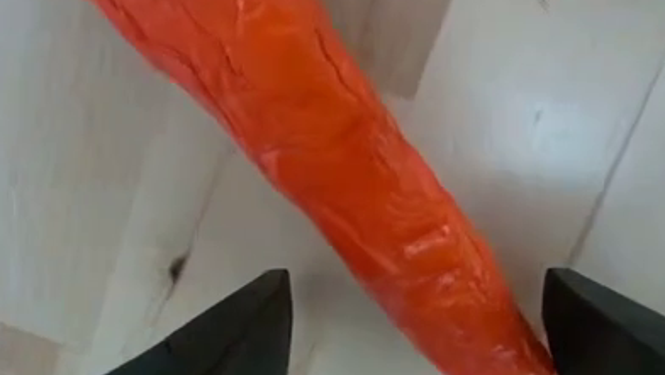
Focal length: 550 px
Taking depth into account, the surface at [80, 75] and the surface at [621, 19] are 4.2 in apart.
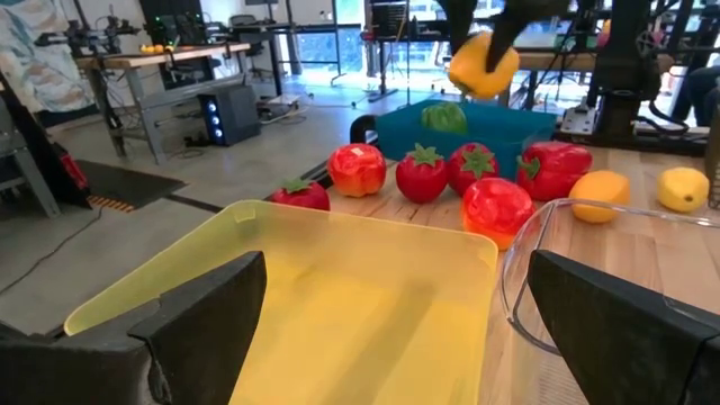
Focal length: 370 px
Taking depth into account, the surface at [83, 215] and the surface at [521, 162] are 107.0 in apart.
